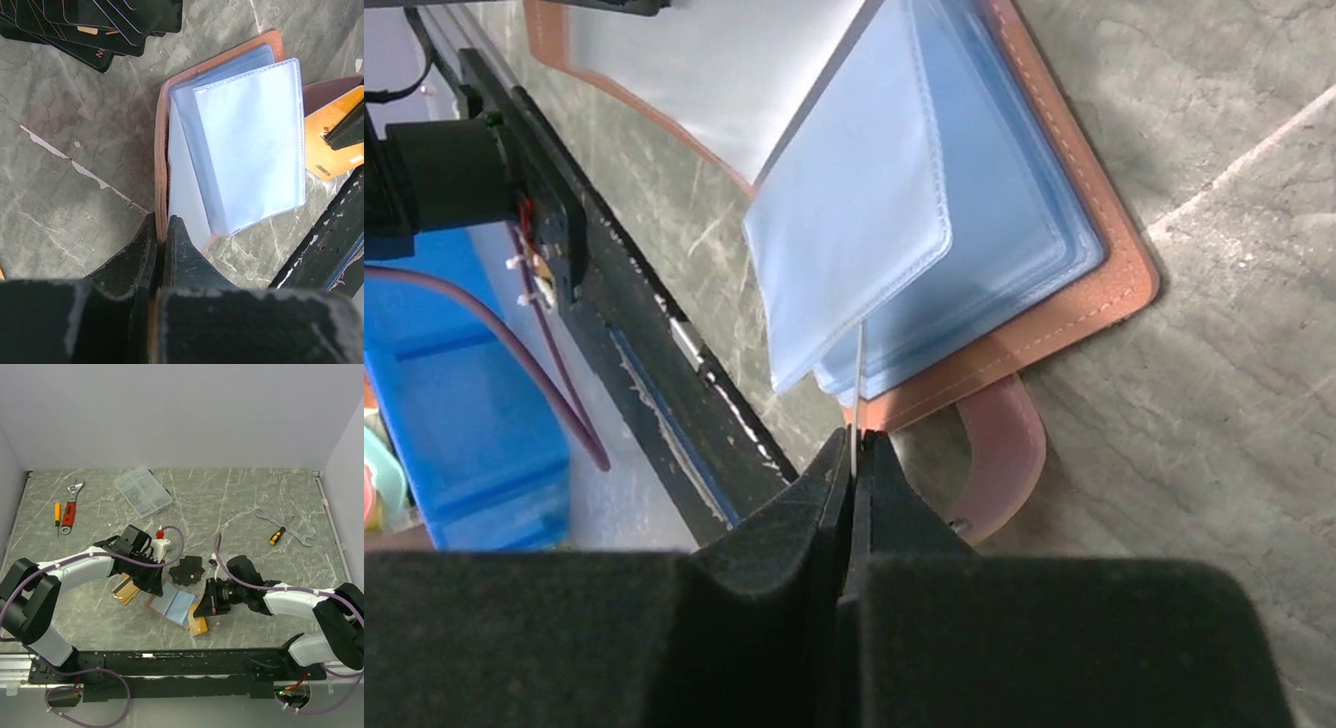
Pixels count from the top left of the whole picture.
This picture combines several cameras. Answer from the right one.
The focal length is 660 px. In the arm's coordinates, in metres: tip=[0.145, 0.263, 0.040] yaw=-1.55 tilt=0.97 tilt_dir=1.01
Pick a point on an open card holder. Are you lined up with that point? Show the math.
Open card holder: at (1108, 259)
Spot straight below the gripper: (932, 414)
Error right in the picture ~ 0.039 m
Error up in the picture ~ 0.045 m
Picture right, in the arm's axes = (cos(yaw), sin(yaw)) = (cos(-1.55), sin(-1.55)) = (0.021, -1.000)
Picture up, in the arm's axes = (-sin(yaw), cos(yaw)) = (1.000, 0.021)
Move = error right * picture right + error up * picture up = 0.039 * (0.021, -1.000) + 0.045 * (1.000, 0.021) = (0.046, -0.038) m
Goal = tip + move = (0.145, 0.263) + (0.046, -0.038) = (0.191, 0.225) m
Distance to move = sqrt(0.046**2 + (-0.038)**2) = 0.060 m
Lined up (within 0.02 m)? 0.060 >= 0.02, so no
